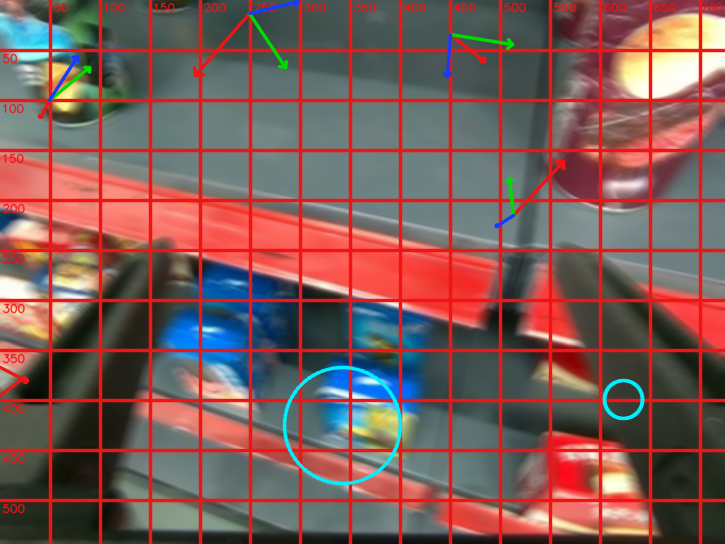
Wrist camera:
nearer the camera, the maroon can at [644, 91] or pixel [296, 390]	the maroon can at [644, 91]
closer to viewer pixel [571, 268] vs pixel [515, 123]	pixel [571, 268]
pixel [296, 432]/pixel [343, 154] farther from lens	pixel [296, 432]
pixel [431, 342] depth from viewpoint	696 millimetres
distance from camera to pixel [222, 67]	391 millimetres
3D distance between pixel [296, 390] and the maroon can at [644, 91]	515 millimetres
